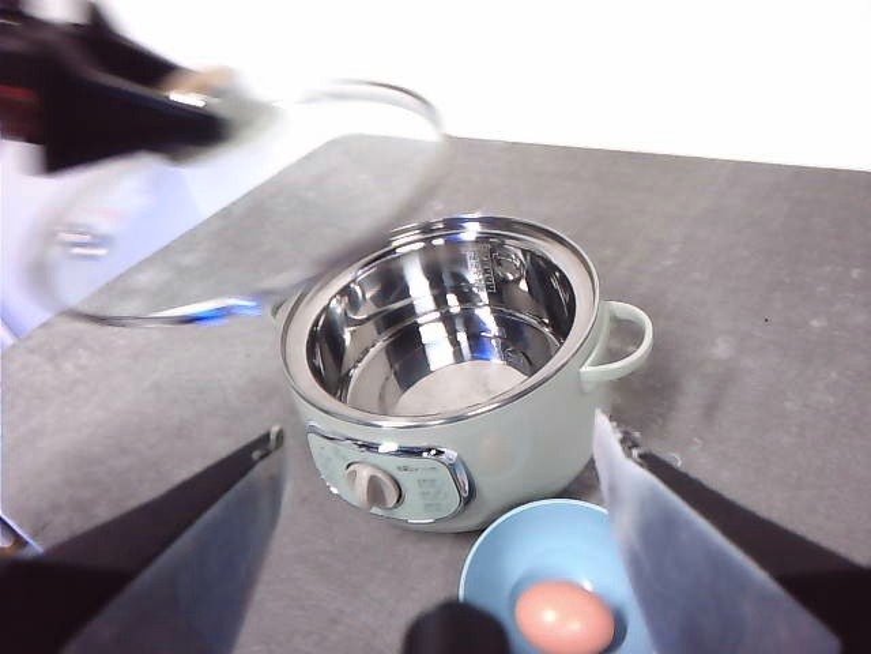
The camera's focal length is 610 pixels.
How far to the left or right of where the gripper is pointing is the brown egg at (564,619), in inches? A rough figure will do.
It's 3 in right.
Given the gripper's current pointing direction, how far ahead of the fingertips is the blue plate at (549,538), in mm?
It's 206 mm.
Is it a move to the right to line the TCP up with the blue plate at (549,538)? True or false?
true
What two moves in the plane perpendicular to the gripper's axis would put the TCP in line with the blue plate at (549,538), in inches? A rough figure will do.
You'd move 3 in right and 8 in down.
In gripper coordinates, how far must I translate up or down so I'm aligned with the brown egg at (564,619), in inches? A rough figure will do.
Shift 8 in down.
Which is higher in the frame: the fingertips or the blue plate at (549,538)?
In the frame, the fingertips appear higher than the blue plate at (549,538).
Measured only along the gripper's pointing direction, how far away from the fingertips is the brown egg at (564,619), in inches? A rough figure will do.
About 6 in along the axis.
